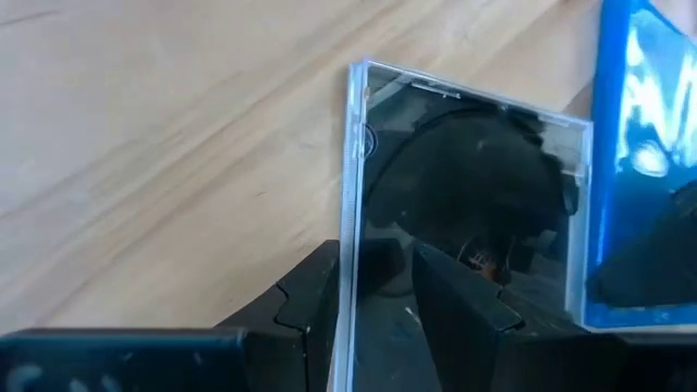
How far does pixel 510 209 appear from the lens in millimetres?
142

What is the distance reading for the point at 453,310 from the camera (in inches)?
3.04

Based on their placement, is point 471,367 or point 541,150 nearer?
point 471,367

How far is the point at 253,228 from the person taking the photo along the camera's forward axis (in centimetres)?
8.8

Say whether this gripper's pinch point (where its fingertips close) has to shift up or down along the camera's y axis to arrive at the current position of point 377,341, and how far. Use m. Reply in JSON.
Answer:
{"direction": "down", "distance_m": 0.027}

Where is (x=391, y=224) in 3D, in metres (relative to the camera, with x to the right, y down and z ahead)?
(0.013, 0.008, 0.116)

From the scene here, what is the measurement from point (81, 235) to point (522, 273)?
14.8 centimetres

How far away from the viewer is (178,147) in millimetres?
78

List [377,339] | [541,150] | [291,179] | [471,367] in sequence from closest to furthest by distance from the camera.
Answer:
[471,367] < [291,179] < [377,339] < [541,150]

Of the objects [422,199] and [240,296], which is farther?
[422,199]

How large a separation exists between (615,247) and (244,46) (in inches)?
6.97

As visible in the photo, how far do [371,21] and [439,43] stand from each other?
0.03 metres

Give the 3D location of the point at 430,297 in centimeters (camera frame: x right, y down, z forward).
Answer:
(2.0, 2.5, 9.1)

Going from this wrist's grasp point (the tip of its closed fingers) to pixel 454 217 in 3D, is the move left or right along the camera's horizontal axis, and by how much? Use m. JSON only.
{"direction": "right", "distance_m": 0.028}

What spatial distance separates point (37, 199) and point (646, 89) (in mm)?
230

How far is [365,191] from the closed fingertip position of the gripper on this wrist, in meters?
0.02

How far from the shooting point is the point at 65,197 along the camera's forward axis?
6.9 cm

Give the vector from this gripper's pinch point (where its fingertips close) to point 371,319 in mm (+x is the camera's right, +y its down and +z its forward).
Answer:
(-3, 20, 4)

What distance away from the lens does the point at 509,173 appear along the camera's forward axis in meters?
0.14

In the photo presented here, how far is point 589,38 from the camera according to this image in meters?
0.16

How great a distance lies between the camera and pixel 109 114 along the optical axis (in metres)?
0.07

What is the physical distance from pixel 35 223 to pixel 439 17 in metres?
0.12

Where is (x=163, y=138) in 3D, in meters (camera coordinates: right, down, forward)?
(-0.041, -0.013, 0.077)

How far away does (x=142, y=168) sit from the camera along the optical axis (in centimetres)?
7.5

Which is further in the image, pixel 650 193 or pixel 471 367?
pixel 650 193

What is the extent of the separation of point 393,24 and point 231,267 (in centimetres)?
8.4

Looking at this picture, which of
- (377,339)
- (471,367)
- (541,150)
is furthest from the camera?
(541,150)
